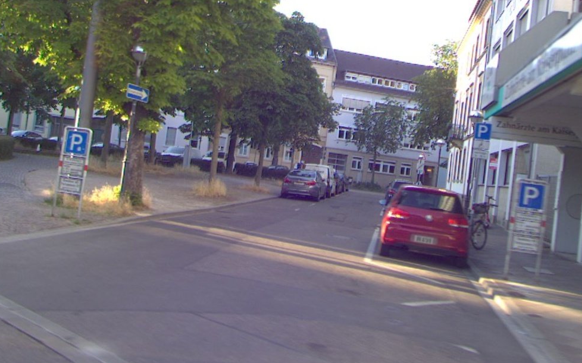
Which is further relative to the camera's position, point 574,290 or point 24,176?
point 24,176

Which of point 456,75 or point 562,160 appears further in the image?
point 456,75

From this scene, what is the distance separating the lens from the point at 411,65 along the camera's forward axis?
75967 millimetres

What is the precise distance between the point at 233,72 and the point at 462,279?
51.7ft

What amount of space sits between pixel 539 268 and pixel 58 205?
10367 mm

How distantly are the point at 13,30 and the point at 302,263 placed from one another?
354 inches

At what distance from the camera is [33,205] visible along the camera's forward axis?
1270cm

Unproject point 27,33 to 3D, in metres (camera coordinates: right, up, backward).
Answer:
(-6.18, 3.35, -13.74)

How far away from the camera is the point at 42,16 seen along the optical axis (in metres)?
13.6

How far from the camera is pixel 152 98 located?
45.9 feet

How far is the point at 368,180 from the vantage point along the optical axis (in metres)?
69.9

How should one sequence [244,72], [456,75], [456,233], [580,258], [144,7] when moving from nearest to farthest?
[456,233] < [144,7] < [580,258] < [244,72] < [456,75]

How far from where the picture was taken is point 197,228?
504 inches

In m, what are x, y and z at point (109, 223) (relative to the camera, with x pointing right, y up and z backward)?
(-3.63, -0.80, -11.86)

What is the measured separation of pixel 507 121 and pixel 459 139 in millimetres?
25999

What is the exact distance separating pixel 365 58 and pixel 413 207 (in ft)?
214

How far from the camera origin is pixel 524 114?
14080 millimetres

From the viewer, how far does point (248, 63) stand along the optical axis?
20901mm

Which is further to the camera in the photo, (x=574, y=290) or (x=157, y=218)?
(x=157, y=218)

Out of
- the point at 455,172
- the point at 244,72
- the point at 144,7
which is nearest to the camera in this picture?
the point at 144,7

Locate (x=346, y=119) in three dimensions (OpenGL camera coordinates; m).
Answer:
(6.52, 7.07, -69.10)

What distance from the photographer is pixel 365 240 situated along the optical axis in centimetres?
1479

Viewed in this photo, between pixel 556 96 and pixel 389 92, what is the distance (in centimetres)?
5952
